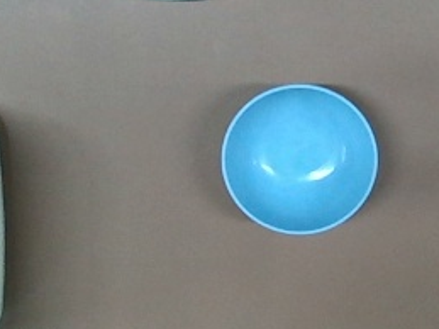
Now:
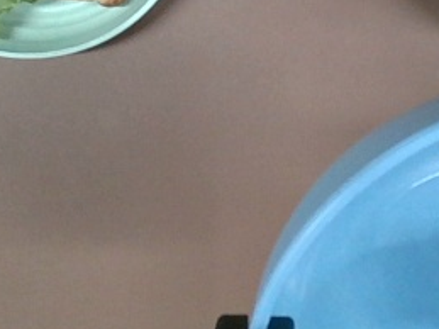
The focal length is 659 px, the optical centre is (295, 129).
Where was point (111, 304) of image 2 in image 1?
[212, 179]
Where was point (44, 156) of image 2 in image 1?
[174, 71]
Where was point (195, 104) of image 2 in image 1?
[276, 34]
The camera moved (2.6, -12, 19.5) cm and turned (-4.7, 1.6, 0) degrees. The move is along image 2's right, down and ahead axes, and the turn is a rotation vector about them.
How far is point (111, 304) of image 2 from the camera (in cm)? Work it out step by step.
Match in image 1: (212, 179)
Lens distortion: small
With the camera's turn undone = (212, 179) rotated by (4.7, -1.6, 0) degrees = (193, 125)
Disparity in y = 125 - 304 = -179 px
Pixels from centre = 125 - 129 = -4 px
Depth = (focal length * move down - pixels from centre * move ahead) / disparity = (659 * (-12) - (-4) * 19.5) / (-179) = (-7908 - (-78)) / (-179) = -7830 / (-179) = 43.7 cm
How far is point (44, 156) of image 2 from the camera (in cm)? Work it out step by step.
Match in image 1: (174, 71)
Lens distortion: small
With the camera's turn undone = (174, 71) rotated by (4.7, -1.6, 0) degrees = (153, 16)
Disparity in y = 16 - 156 = -140 px
Pixels from centre = 16 - 129 = -113 px
Depth = (focal length * move down - pixels from centre * move ahead) / disparity = (659 * (-12) - (-113) * 19.5) / (-140) = (-7908 - (-2203.5)) / (-140) = -5704.5 / (-140) = 40.7 cm
